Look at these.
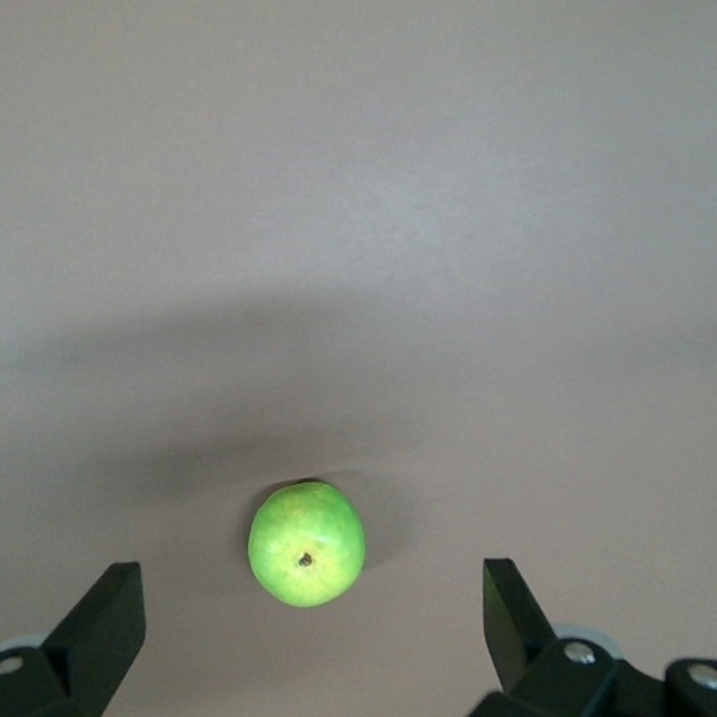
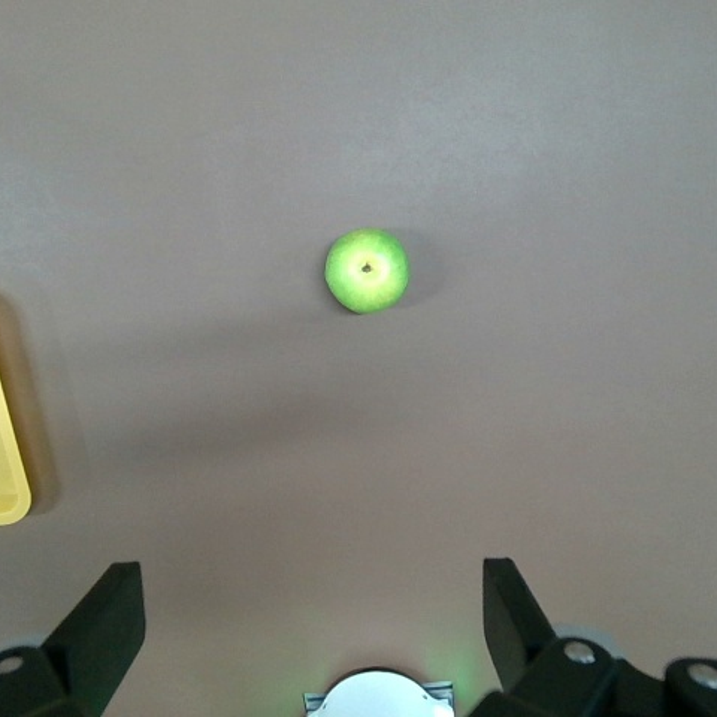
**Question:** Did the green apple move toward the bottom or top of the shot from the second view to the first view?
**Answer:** Bottom

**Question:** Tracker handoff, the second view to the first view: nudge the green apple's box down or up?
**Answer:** Down

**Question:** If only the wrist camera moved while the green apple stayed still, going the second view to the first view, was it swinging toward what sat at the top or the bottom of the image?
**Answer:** The top

